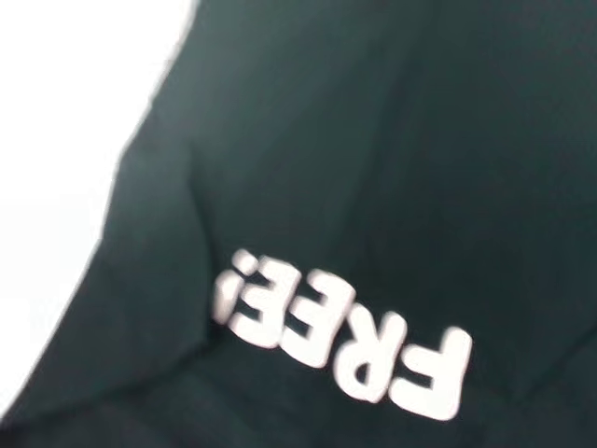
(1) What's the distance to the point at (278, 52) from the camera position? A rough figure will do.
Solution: 46 cm
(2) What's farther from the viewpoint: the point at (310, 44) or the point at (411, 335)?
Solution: The point at (310, 44)
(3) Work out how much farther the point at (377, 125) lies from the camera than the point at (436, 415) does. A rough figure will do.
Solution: 9 cm
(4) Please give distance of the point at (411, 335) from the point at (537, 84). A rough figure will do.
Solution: 16 cm
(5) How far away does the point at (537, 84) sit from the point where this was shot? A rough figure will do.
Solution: 33 cm
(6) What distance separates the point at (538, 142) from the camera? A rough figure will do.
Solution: 32 cm
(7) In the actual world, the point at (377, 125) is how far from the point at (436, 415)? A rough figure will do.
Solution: 19 cm
